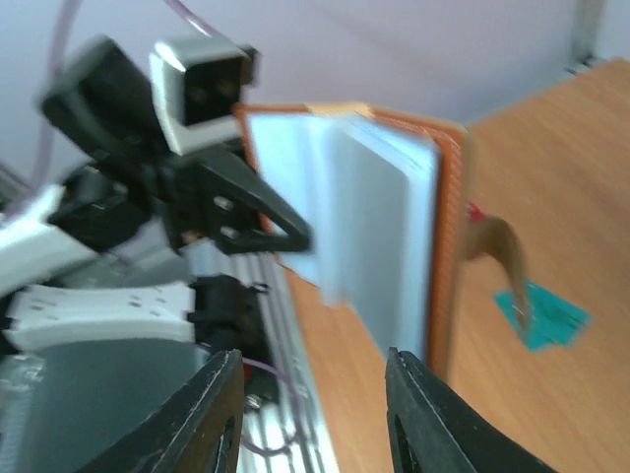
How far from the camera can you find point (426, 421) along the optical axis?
67mm

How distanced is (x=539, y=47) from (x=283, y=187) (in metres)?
0.736

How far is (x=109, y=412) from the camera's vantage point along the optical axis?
0.608 m

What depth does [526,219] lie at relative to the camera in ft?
1.842

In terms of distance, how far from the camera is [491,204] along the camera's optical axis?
1.956 ft

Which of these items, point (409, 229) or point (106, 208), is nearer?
point (409, 229)

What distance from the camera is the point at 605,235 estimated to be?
0.507 metres

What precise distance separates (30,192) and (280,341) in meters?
0.503

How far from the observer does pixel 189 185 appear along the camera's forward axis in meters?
0.230

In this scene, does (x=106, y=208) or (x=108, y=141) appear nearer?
(x=108, y=141)

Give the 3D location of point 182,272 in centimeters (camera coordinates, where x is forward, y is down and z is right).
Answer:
(74.5, 7.5, -25.0)

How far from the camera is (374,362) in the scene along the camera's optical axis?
51.5 centimetres

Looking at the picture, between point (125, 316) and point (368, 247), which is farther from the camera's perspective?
point (125, 316)

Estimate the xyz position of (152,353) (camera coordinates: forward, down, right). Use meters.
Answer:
(0.648, 0.201, -0.269)

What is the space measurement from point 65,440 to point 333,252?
2.157ft

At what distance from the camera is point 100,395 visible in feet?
2.076

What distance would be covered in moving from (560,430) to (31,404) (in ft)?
2.651

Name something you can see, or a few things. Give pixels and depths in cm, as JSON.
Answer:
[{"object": "flat teal-green plastic card", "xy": [543, 317], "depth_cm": 47.5}]
